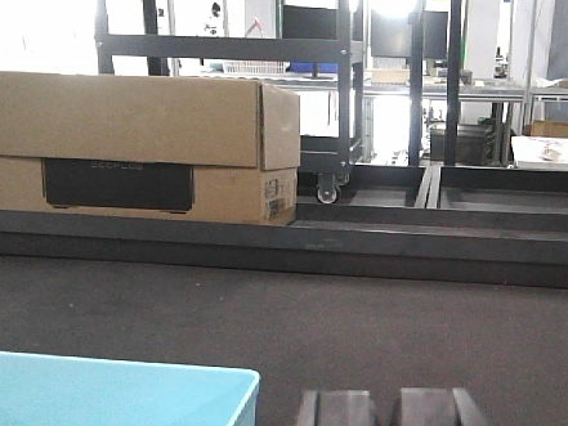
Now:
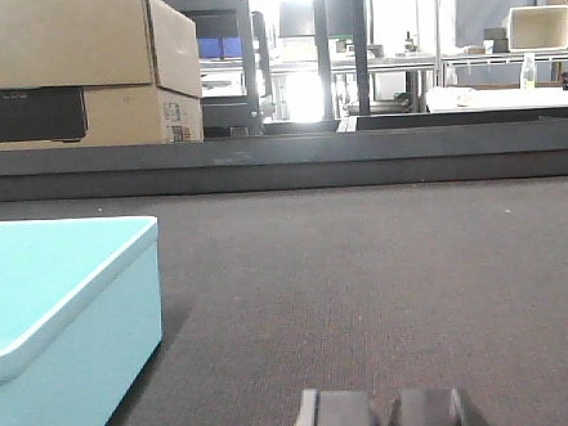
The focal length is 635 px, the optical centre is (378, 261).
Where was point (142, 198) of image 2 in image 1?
[236, 272]
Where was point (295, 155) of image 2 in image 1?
[383, 247]
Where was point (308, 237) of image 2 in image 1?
[390, 352]
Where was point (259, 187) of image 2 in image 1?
[345, 272]
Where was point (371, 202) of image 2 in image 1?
[453, 309]
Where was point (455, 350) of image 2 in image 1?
out of view
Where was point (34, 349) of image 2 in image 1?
out of view
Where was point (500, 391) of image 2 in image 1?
out of view
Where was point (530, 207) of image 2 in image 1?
out of view
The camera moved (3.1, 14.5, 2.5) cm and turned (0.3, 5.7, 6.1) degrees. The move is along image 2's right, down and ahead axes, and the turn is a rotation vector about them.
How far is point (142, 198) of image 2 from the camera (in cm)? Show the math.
Match in image 1: (236, 272)
Lens distortion: small
Without the rotation = (236, 272) rotated by (-0.3, -5.7, -6.1) degrees = (170, 295)
Shift in y = 295 − 198 = 97 px
Pixels from centre = 295 − 261 = 34 px
Depth = (focal length × move down − pixels from centre × move ahead) ÷ shift = (635 × 14.5 − 34 × 2.5) ÷ 97 = (9207.5 − 85) ÷ 97 = 9122.5 ÷ 97 = 94.0 cm
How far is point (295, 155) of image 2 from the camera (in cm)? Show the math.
Match in image 1: (383, 247)
Lens distortion: small
Without the rotation = (383, 247) rotated by (-0.3, -5.7, -6.1) degrees = (318, 253)
Shift in y = 253 − 155 = 98 px
Pixels from centre = 253 − 261 = -8 px
Depth = (focal length × move down − pixels from centre × move ahead) ÷ shift = (635 × 14.5 − (-8) × 2.5) ÷ 98 = (9207.5 − (-20)) ÷ 98 = 9227.5 ÷ 98 = 94.2 cm
